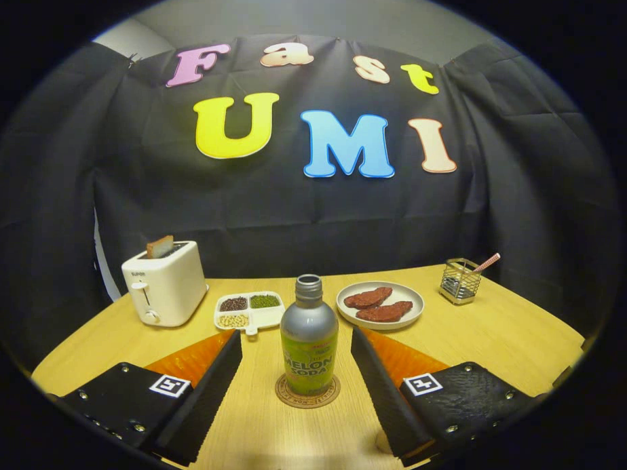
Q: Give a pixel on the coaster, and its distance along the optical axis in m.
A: (307,394), 0.207 m
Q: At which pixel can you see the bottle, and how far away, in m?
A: (309,337), 0.176 m
